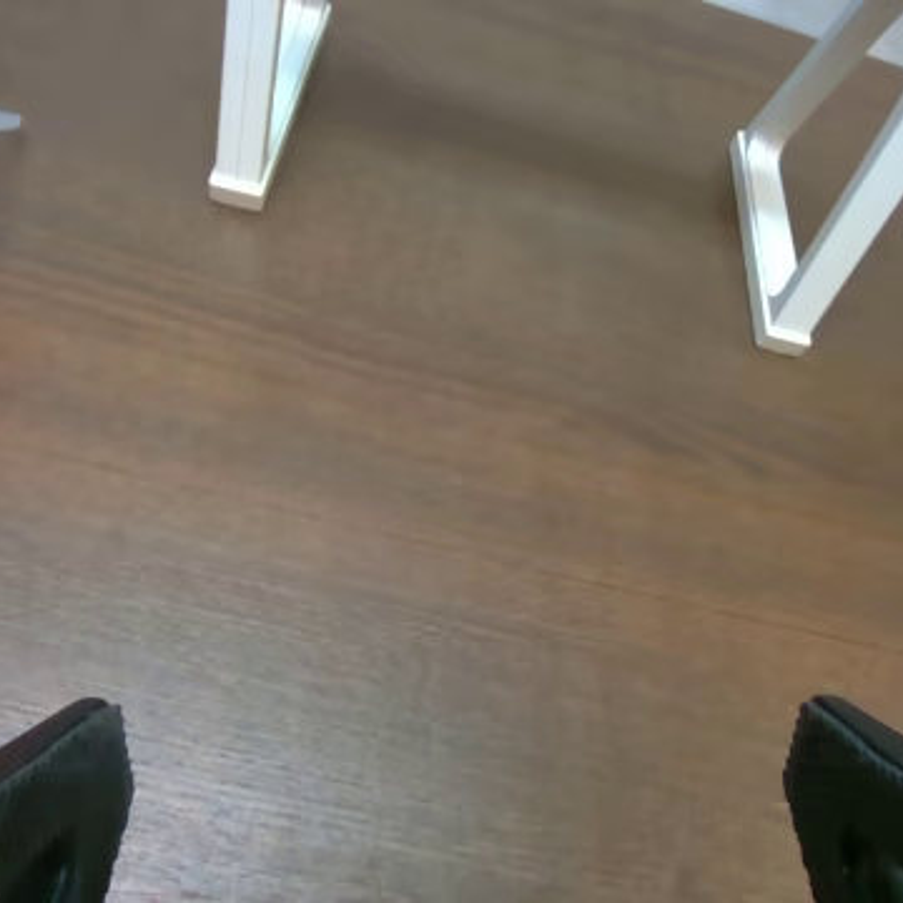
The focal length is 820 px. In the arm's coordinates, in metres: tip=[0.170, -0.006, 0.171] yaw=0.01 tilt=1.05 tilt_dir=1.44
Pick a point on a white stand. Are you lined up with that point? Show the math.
White stand: pixel (793, 284)
Going straight down, the gripper lands at: (314, 850)
Error right in the image ≈ 0.206 m
Error up in the image ≈ 0.263 m
Image right, in the arm's axes = (cos(yaw), sin(yaw)) = (cos(0.01), sin(0.01)) = (1.000, 0.010)
Image up, in the arm's axes = (-sin(yaw), cos(yaw)) = (-0.010, 1.000)
Move = error right · image right + error up · image up = 0.206 · (1.000, 0.010) + 0.263 · (-0.010, 1.000) = (0.203, 0.265) m
Goal = tip + move = (0.170, -0.006) + (0.203, 0.265) = (0.373, 0.259) m
Length of the move = √(0.203² + 0.265²) = 0.334 m
Lined up (within 0.02 m)? 0.334 ≥ 0.02, so no
